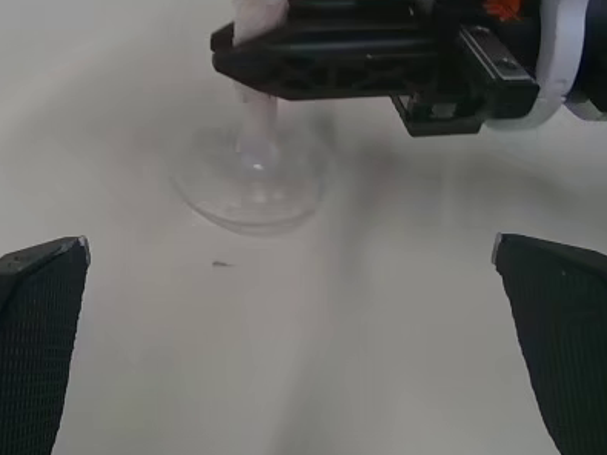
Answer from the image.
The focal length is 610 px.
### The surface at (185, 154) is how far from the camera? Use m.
It's about 0.258 m away.

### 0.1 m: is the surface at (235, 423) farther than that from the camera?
yes

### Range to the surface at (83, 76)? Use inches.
That's 11.1 in.

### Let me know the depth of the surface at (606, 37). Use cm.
Approximately 21.2 cm.

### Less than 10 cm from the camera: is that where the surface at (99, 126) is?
no

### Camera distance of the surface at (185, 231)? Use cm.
That's 22.5 cm.

